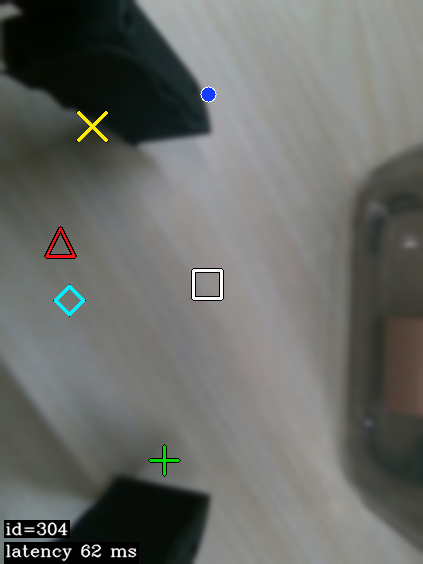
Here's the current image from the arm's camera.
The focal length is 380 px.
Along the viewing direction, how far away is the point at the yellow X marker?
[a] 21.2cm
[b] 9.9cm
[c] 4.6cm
[b]
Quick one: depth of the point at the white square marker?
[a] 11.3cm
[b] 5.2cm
[a]
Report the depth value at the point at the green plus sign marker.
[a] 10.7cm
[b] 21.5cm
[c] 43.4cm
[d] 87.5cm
[a]
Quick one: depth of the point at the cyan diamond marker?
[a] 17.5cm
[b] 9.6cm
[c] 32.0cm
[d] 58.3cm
[b]
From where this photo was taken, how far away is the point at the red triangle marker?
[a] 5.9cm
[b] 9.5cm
[b]
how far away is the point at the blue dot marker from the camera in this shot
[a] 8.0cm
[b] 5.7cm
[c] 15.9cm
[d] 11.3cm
[d]
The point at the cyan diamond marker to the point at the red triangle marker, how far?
1.5cm
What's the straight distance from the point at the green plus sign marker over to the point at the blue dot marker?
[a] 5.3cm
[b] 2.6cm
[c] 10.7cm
[c]
